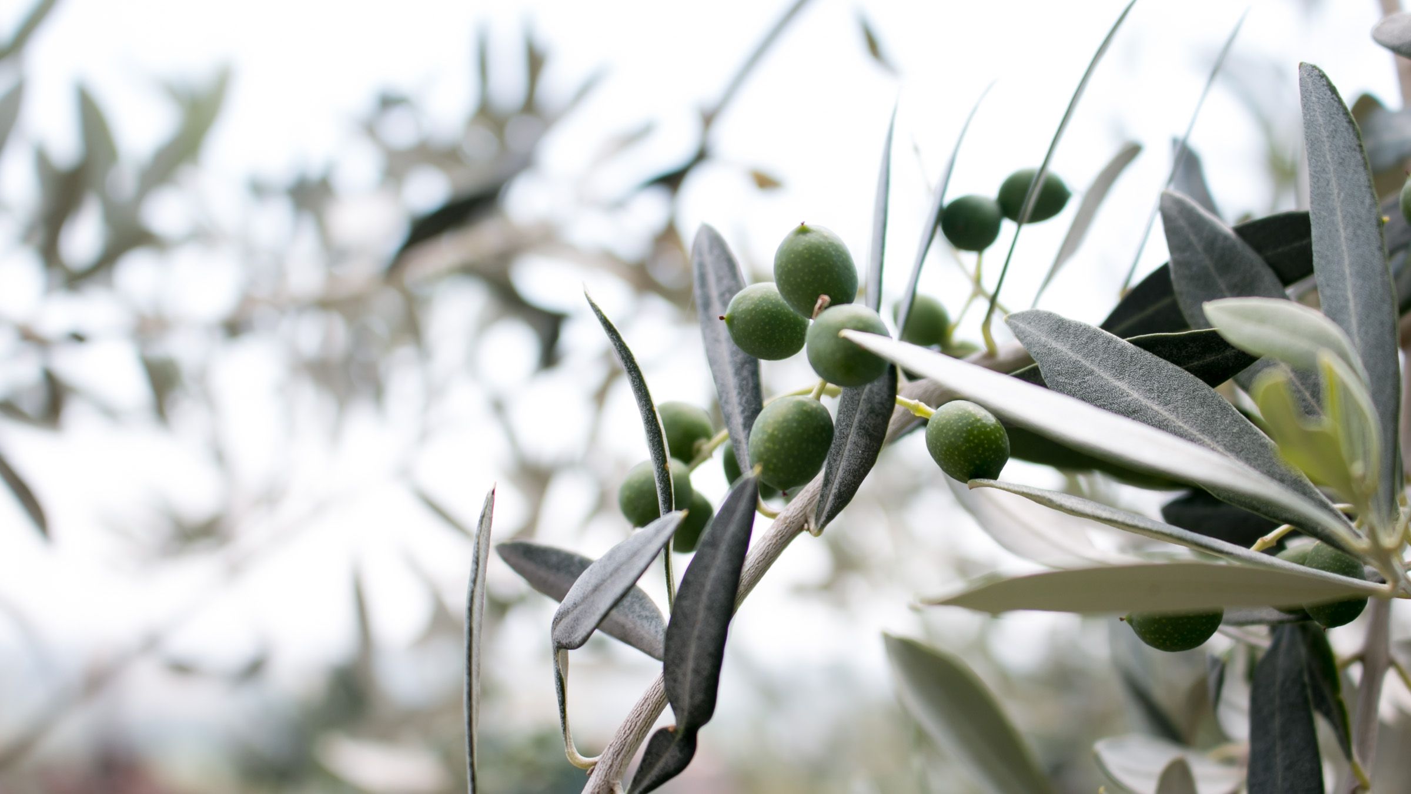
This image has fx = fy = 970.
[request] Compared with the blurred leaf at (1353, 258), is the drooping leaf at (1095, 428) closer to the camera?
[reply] Yes
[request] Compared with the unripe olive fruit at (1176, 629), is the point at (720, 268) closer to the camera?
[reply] No
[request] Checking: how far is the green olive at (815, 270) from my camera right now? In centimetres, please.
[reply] 14.6cm
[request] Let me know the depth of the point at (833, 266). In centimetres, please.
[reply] 14.7cm
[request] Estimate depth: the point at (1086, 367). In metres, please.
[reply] 0.131m
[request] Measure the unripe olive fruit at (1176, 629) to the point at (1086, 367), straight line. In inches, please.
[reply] 1.9in
